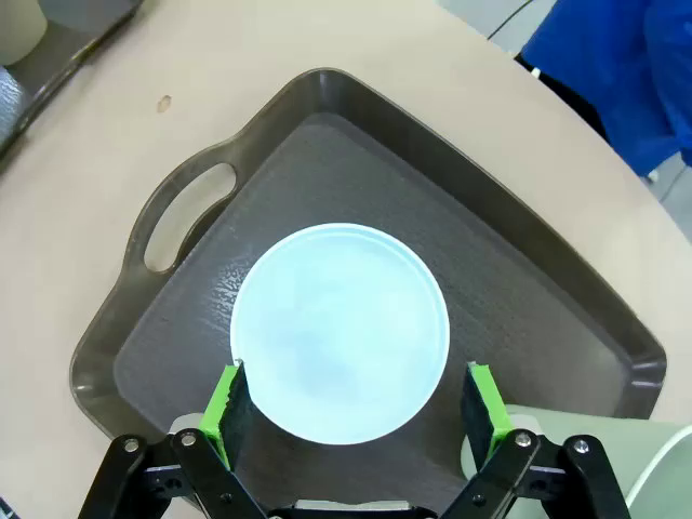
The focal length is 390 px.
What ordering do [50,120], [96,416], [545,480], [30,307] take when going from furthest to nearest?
[50,120], [30,307], [96,416], [545,480]

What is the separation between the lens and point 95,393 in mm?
207

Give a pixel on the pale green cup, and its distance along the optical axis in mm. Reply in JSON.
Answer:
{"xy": [624, 446], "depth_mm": 117}

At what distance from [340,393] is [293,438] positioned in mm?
69

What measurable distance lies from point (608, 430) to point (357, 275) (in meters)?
0.144

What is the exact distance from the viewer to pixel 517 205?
25.4 centimetres

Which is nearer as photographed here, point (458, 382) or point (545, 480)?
point (545, 480)

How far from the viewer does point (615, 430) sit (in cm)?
13.2

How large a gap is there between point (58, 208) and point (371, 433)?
27.0 cm

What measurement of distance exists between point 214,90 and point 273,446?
0.258m

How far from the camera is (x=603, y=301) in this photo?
0.262m

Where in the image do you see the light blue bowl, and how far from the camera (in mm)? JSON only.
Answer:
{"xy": [342, 330], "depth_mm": 196}

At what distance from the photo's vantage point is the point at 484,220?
0.272 meters

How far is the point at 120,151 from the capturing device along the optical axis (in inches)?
9.84

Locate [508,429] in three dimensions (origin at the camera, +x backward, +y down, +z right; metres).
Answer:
(-0.097, 0.045, 0.044)

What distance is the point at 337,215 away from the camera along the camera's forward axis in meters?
0.259

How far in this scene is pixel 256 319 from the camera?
18.9cm

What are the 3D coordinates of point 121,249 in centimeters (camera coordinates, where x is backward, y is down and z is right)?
(-24.0, -1.3, -15.9)

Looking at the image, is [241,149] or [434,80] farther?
[434,80]
